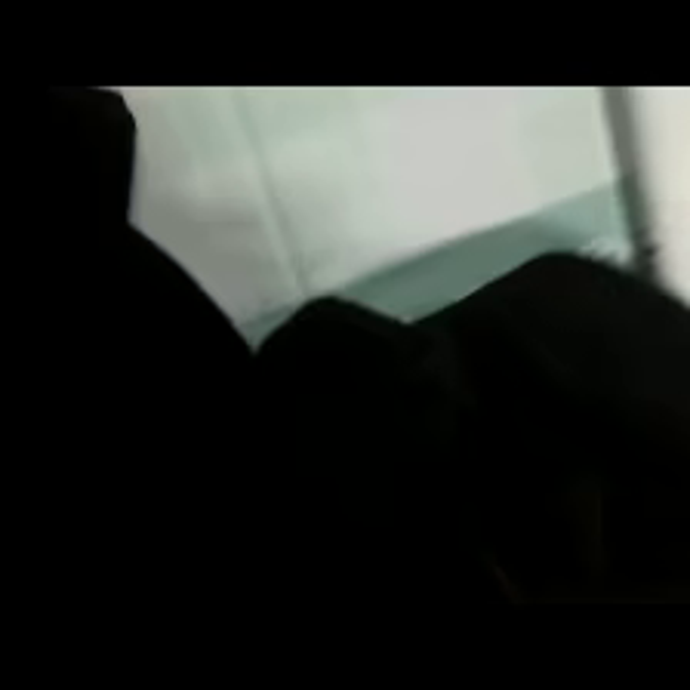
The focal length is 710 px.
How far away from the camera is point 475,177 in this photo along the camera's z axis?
8.34 inches

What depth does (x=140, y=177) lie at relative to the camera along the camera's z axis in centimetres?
18.9

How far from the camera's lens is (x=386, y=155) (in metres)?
0.203

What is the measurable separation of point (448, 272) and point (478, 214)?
20 millimetres

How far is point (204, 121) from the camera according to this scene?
18.8 cm

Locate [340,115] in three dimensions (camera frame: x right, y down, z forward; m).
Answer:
(0.011, -0.074, 0.196)

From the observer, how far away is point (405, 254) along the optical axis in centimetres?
21.4

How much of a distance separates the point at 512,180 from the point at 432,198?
2.7 cm

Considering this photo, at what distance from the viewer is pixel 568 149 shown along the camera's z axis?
21.7 cm

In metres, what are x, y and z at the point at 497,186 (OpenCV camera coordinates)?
(0.060, -0.060, 0.214)

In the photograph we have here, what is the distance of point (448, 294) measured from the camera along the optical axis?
8.71 inches

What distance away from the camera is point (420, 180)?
0.681 ft

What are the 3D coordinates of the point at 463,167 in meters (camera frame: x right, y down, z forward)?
(0.049, -0.064, 0.210)

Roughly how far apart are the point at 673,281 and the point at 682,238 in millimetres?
14

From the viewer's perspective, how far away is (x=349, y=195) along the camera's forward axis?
204 mm

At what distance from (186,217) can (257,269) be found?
0.025m
